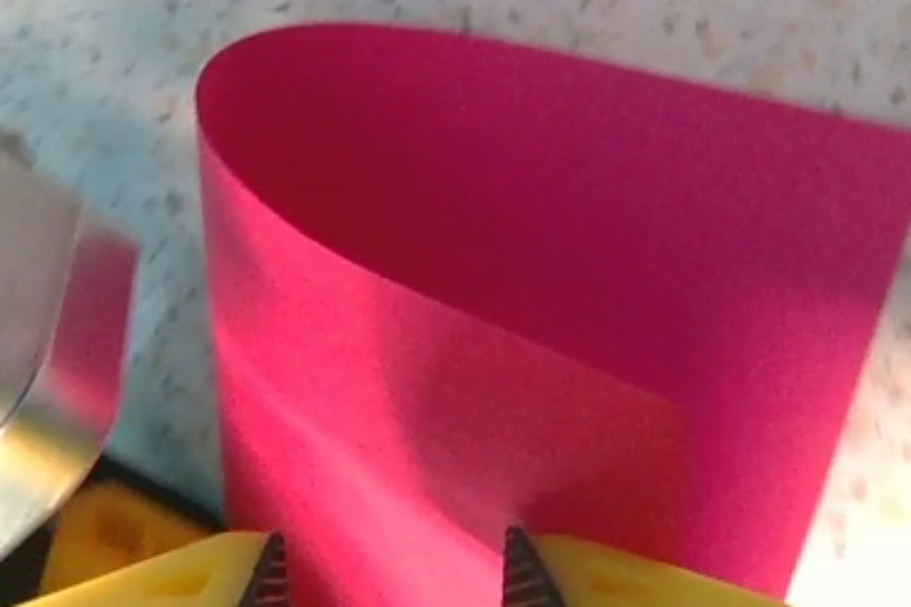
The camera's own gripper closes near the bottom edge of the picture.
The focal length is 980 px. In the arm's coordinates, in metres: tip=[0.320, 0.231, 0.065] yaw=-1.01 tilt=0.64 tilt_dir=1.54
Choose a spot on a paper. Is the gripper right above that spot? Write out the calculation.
Paper: pixel (576, 237)
Spot straight below the gripper: (605, 413)
Gap right in the picture: about -0.003 m
Gap up in the picture: about 0.027 m
Picture right, in the arm's axes = (cos(yaw), sin(yaw)) = (cos(-1.01), sin(-1.01)) = (0.532, -0.847)
Picture up, in the arm's axes = (-sin(yaw), cos(yaw)) = (0.847, 0.532)
Move = gap right * picture right + gap up * picture up = -0.003 * (0.532, -0.847) + 0.027 * (0.847, 0.532) = (0.021, 0.017) m
Target = tip + move = (0.320, 0.231) + (0.021, 0.017) = (0.341, 0.248) m
Distance to move = sqrt(0.021^2 + 0.017^2) = 0.027 m
Lined up (within 0.02 m)? 0.027 >= 0.02, so no
